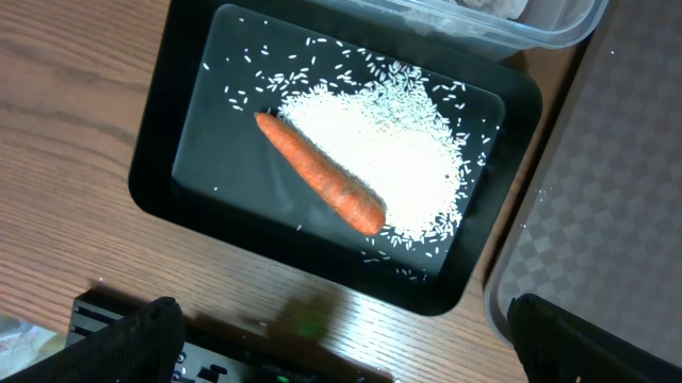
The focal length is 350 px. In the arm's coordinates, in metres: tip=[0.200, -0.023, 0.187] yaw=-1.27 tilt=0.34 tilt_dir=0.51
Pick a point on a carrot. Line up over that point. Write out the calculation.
Carrot: pixel (342, 193)
Going straight down, the gripper lands at: (358, 208)
Error right in the image ~ -0.013 m
Error up in the image ~ 0.012 m
Image right, in the arm's axes = (cos(yaw), sin(yaw)) = (cos(-1.27), sin(-1.27)) = (0.296, -0.955)
Image up, in the arm's axes = (-sin(yaw), cos(yaw)) = (0.955, 0.296)
Move = error right * image right + error up * image up = -0.013 * (0.296, -0.955) + 0.012 * (0.955, 0.296) = (0.008, 0.016) m
New position = tip + move = (0.200, -0.023) + (0.008, 0.016) = (0.208, -0.007) m
Length of the move = sqrt(0.008**2 + 0.016**2) = 0.018 m
Lined up already (within 0.02 m)? 0.018 < 0.02, so yes
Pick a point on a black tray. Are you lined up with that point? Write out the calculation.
Black tray: pixel (207, 187)
Going straight down, the gripper lands at: (358, 208)
Error right in the image ~ -0.134 m
Error up in the image ~ 0.011 m
Image right, in the arm's axes = (cos(yaw), sin(yaw)) = (cos(-1.27), sin(-1.27)) = (0.296, -0.955)
Image up, in the arm's axes = (-sin(yaw), cos(yaw)) = (0.955, 0.296)
Move = error right * image right + error up * image up = -0.134 * (0.296, -0.955) + 0.011 * (0.955, 0.296) = (-0.029, 0.131) m
New position = tip + move = (0.200, -0.023) + (-0.029, 0.131) = (0.171, 0.108) m
Length of the move = sqrt((-0.029)**2 + 0.131**2) = 0.134 m
Lined up (within 0.02 m)? 0.134 >= 0.02, so no
